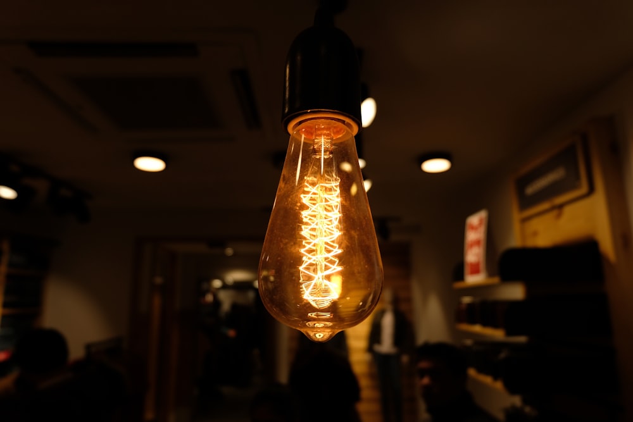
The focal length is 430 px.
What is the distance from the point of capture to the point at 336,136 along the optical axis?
49cm

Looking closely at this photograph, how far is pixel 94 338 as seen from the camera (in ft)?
13.8

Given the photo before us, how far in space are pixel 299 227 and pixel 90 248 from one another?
460 centimetres

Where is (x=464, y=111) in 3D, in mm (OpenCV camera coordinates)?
(693, -469, 2039)

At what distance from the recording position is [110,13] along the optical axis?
1.31 metres

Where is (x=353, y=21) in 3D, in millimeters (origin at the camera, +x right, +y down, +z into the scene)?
(115, -587, 1345)

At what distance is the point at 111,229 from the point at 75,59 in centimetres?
326

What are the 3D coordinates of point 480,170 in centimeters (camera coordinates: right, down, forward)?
(115, -28, 304)

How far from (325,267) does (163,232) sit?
4331mm

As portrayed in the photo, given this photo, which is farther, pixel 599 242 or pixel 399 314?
pixel 399 314

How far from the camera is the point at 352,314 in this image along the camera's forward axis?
16.8 inches

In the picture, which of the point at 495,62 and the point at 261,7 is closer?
the point at 261,7

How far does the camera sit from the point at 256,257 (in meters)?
8.31

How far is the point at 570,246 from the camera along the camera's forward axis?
72.6 inches

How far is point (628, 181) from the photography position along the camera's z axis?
1715 millimetres

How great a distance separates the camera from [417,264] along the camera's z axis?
207 inches

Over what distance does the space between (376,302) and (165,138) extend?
2.14 m

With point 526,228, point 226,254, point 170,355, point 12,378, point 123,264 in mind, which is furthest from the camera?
point 226,254

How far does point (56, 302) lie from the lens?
433 cm

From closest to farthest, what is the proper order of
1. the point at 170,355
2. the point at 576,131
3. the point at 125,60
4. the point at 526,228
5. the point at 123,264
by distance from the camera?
the point at 125,60 → the point at 576,131 → the point at 526,228 → the point at 123,264 → the point at 170,355

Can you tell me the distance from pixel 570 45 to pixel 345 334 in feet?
14.3

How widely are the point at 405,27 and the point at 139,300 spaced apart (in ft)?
13.0

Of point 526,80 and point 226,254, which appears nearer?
point 526,80
